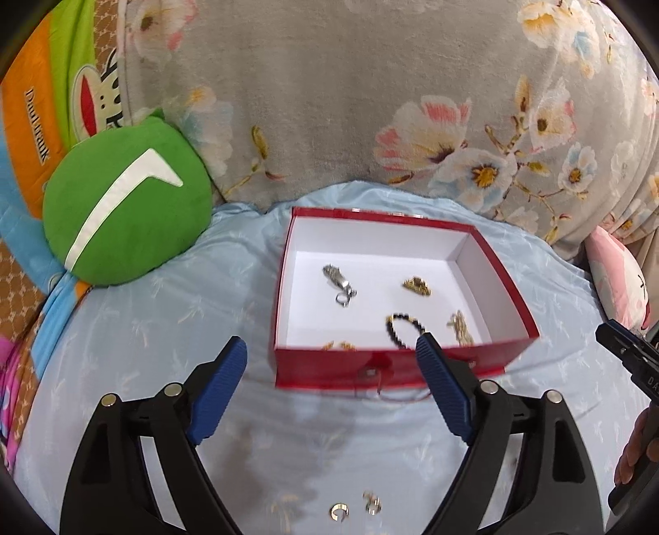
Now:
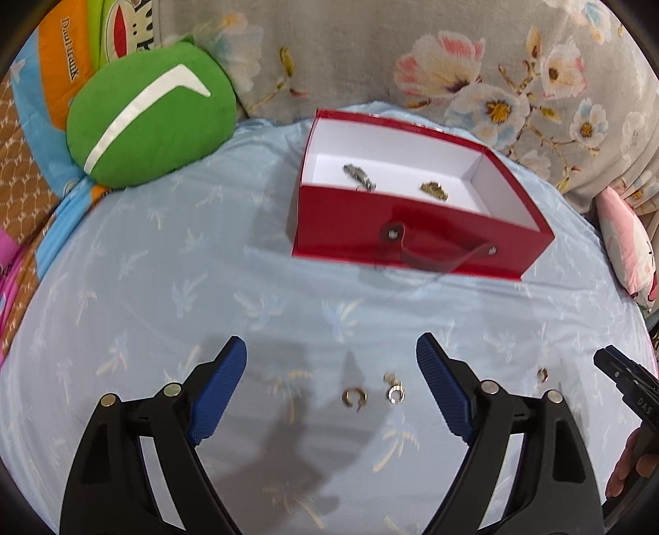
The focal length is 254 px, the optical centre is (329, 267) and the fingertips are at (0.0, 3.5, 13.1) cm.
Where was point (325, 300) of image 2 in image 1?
[309, 433]
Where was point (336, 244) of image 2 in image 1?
[316, 375]
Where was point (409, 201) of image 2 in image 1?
[386, 349]
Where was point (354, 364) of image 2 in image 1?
[337, 486]
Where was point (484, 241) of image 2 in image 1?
[464, 360]
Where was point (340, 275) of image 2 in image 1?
[322, 408]
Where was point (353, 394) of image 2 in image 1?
[337, 510]
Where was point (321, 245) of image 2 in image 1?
[303, 376]
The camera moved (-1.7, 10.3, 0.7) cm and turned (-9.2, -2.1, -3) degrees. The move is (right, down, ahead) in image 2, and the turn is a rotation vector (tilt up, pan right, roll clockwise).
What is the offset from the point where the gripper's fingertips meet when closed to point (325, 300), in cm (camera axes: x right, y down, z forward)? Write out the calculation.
Same point in image 1: (309, 433)
Lens distortion: too large to triangulate
Depth by eye ≈ 24.5 cm
Right of the camera = (x - centre x) × depth / focal length = (325 - 329) × 24.5 / 254 = -0.4 cm
Down from the camera = (y - centre y) × depth / focal length = (300 - 267) × 24.5 / 254 = 3.2 cm
Offset = (right, down, depth) - fingertips = (-0.4, 3.2, 24.5) - (0.0, 3.5, 13.1) = (-0.4, -0.3, 11.4) cm
Between the fingers? no
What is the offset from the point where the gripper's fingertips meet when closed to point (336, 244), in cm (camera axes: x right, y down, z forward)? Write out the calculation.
Same point in image 1: (316, 375)
Lens distortion: too large to triangulate
Depth by eye ≈ 26.6 cm
Right of the camera = (x - centre x) × depth / focal length = (336 - 329) × 26.6 / 254 = 0.7 cm
Down from the camera = (y - centre y) × depth / focal length = (244 - 267) × 26.6 / 254 = -2.4 cm
Offset = (right, down, depth) - fingertips = (0.7, -2.4, 26.6) - (0.0, 3.5, 13.1) = (0.7, -5.9, 13.5) cm
Between the fingers? no
